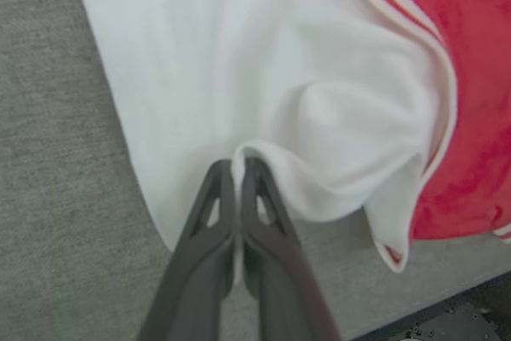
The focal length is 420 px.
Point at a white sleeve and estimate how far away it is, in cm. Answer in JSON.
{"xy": [264, 68], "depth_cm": 11.7}
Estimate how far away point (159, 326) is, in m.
0.06
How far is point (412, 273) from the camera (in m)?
0.16
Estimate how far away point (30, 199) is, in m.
0.11
